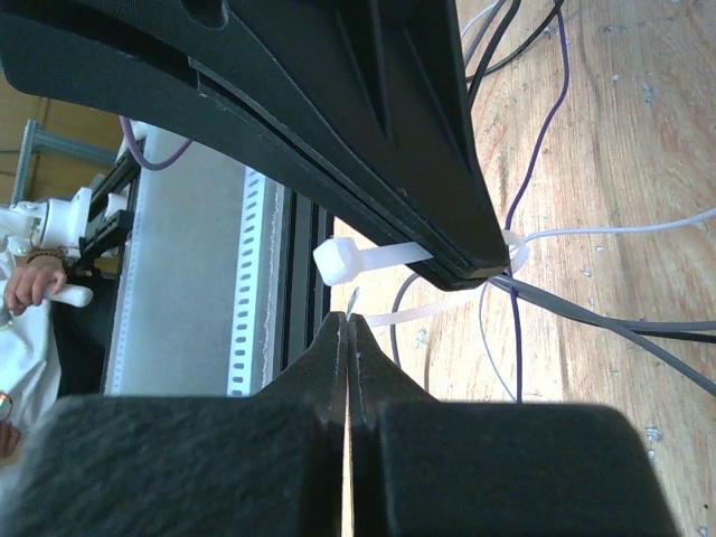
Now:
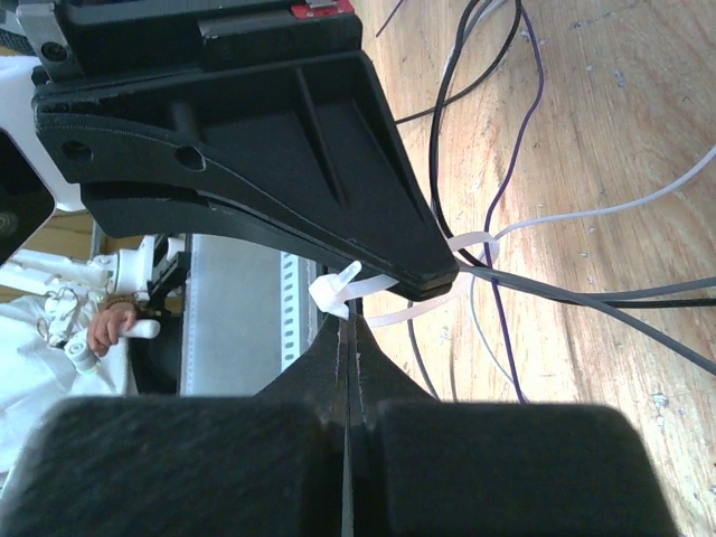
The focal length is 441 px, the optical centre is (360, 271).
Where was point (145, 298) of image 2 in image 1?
[76, 255]
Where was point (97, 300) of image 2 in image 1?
[18, 252]
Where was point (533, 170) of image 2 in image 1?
[540, 177]
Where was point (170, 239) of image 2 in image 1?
[111, 195]
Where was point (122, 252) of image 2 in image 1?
[52, 201]
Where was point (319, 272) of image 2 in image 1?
[284, 253]
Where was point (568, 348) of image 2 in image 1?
[560, 369]
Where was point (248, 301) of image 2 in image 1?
[198, 274]
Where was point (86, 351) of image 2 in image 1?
[2, 309]
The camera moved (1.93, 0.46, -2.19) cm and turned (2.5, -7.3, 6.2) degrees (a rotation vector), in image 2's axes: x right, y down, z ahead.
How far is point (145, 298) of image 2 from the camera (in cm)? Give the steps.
Same point in image 1: (76, 255)
Lens distortion: small
Corrected for the turn = (76, 255) rotated by (-2.5, 7.3, -6.2) degrees = (150, 300)
Shift in x = 150 - 145 = 5 px, too small to triangulate
Estimated depth ≈ 96.1 cm
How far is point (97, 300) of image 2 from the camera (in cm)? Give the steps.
Same point in image 1: (18, 252)
Lens distortion: small
Corrected for the turn = (18, 252) rotated by (-2.5, 7.3, -6.2) degrees = (101, 303)
Shift in x = 101 - 97 = 4 px, too small to triangulate
Estimated depth ≈ 96.3 cm
